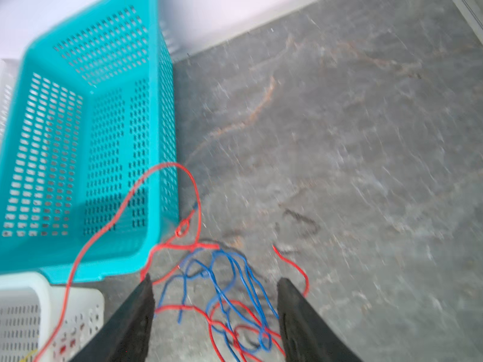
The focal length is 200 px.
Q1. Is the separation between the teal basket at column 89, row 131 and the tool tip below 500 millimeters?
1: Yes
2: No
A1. 1: Yes

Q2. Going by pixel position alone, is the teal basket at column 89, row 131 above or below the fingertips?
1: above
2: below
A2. 1: above

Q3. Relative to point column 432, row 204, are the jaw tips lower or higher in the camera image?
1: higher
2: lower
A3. 2: lower

